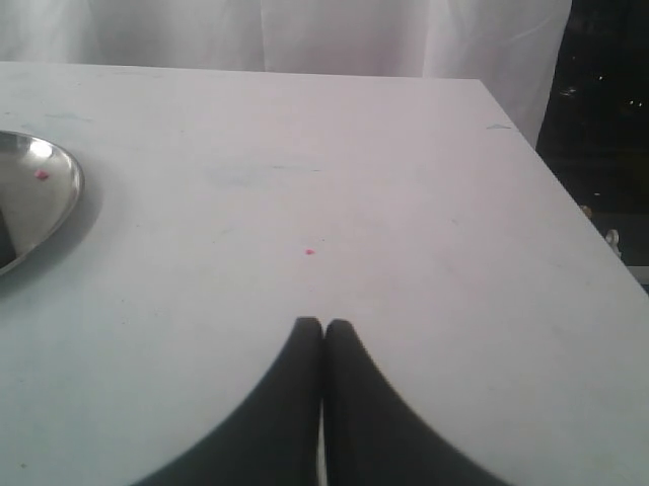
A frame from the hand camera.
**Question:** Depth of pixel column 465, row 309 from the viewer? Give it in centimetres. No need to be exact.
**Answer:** ~35 centimetres

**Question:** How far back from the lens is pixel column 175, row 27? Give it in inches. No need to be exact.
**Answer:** ~27 inches

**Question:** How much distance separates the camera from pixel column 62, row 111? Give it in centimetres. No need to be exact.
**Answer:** ~59 centimetres

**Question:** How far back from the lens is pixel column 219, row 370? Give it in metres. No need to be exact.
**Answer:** ~0.31 metres

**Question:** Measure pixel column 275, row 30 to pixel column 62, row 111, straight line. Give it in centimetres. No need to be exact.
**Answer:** ~29 centimetres

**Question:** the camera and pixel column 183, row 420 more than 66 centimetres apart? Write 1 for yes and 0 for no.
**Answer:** 0

